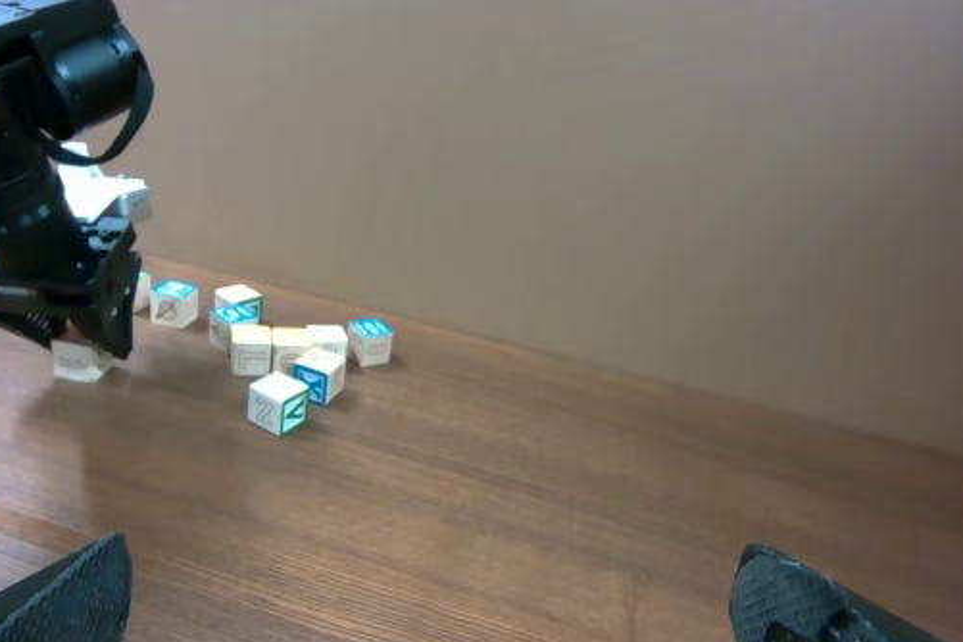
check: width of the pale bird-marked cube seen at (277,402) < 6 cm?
Yes.
